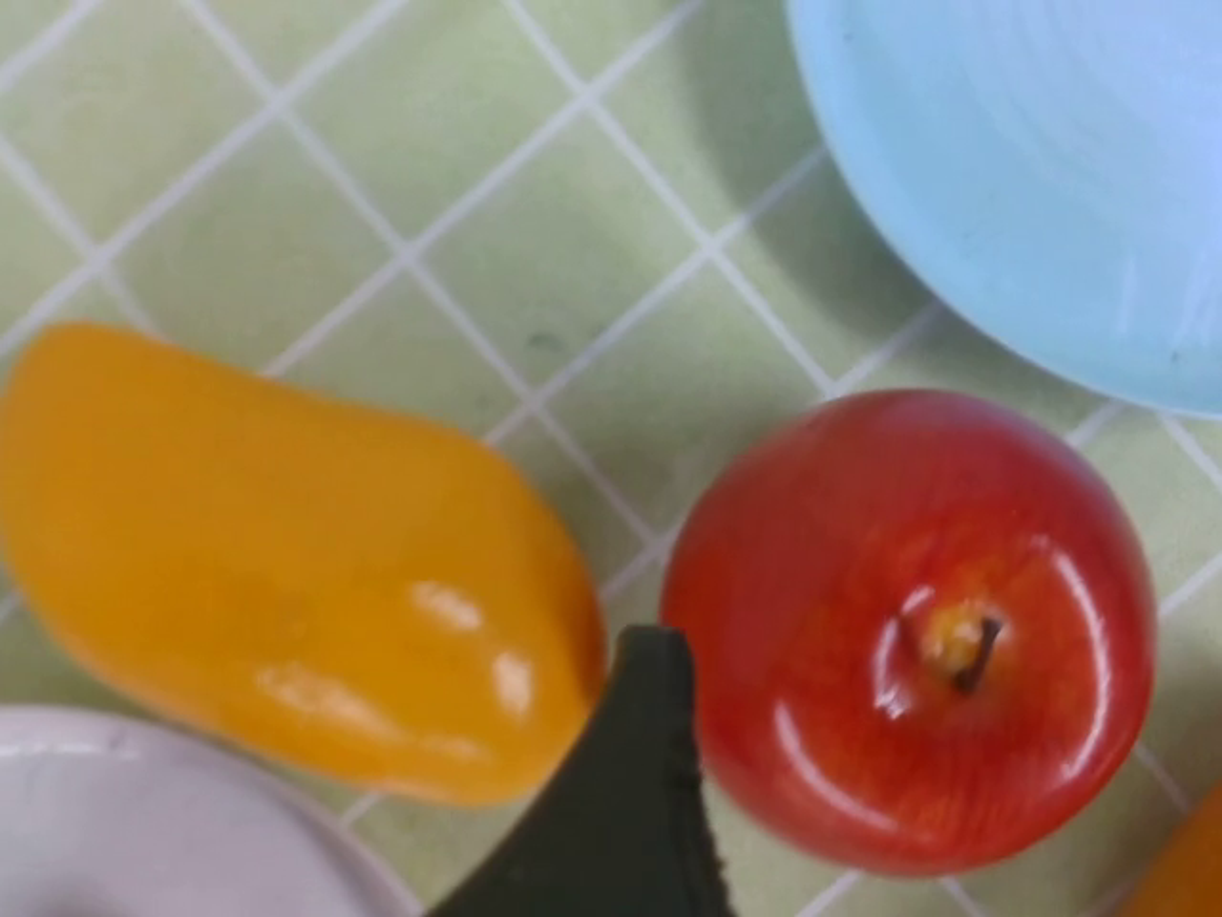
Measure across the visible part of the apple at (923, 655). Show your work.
True span ~ 7.1 cm
Edges: (848, 398), (985, 863)
Apparent span = sqrt((985 - 848)**2 + (863 - 398)**2) = 485 px
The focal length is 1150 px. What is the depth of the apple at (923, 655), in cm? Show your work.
Depth = focal length * true span / apparent span = 1150 * 7.1 / 485 = 16.8 cm
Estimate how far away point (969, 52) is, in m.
0.224
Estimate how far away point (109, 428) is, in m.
0.196
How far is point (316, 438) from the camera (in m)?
0.198
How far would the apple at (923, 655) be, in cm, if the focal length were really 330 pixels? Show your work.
Depth = focal length * true span / apparent span = 330 * 7.1 / 485 = 4.8 cm
